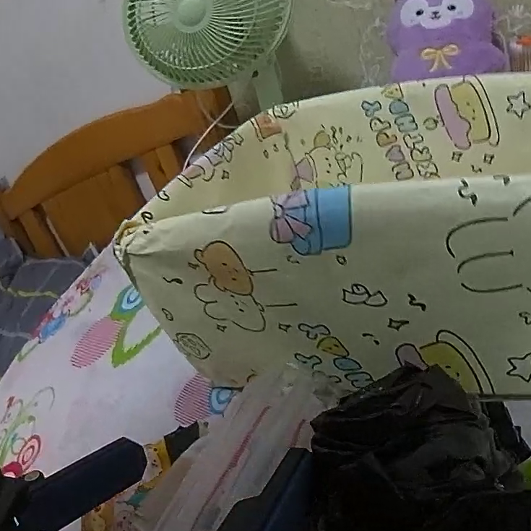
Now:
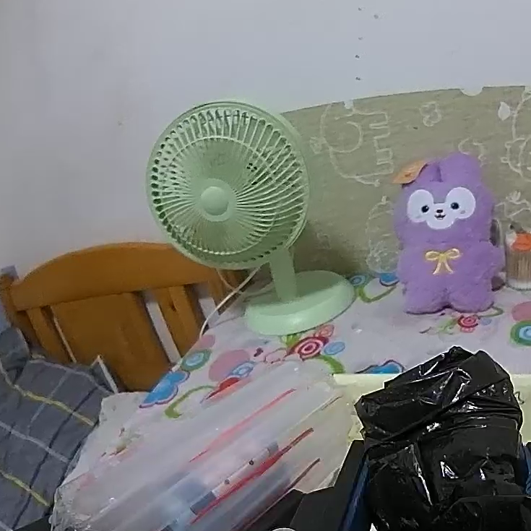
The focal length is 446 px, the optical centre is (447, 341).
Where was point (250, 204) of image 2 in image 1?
[228, 9]
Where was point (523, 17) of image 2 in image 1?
out of view
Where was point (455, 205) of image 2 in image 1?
[452, 7]
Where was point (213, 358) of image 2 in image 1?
hidden
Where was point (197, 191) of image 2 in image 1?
[174, 6]
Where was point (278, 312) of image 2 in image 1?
hidden
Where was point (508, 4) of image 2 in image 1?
out of view
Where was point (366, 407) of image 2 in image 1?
on the gripper
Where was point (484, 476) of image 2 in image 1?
on the gripper
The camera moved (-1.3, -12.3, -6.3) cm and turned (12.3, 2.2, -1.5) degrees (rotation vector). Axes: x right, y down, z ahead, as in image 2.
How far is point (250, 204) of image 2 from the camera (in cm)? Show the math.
Same point in image 1: (228, 9)
Lens distortion: too large to triangulate
Estimated depth ≈ 44.6 cm
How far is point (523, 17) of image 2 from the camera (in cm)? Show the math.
Same point in image 1: out of view, so can't triangulate
Estimated depth ≈ 48.3 cm
